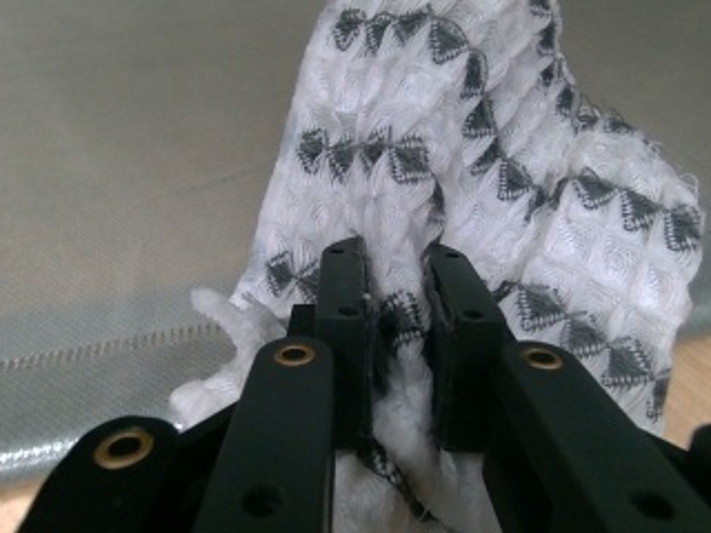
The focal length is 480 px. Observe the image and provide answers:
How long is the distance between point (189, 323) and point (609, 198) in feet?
0.319

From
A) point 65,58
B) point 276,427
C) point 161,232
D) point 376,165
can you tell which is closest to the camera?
point 276,427

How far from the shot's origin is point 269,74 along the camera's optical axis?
178mm

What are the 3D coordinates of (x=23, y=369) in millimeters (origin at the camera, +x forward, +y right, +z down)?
(116, -81, 25)

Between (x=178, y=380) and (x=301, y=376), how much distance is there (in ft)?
0.151

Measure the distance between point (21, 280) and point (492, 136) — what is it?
0.127m

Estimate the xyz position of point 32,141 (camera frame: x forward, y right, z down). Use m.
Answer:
(0.157, -0.107, -0.042)

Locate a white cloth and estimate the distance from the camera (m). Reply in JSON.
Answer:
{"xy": [503, 167], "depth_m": 0.103}

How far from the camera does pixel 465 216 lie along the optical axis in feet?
0.336

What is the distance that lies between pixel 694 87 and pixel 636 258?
126 millimetres

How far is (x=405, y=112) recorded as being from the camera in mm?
101

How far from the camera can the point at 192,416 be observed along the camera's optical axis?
0.091m

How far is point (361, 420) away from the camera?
0.076 meters

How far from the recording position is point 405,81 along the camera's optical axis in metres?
0.103

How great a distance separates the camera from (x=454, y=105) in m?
0.103

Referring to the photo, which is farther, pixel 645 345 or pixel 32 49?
pixel 32 49

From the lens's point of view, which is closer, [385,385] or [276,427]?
[276,427]

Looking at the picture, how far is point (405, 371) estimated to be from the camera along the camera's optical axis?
3.30 inches
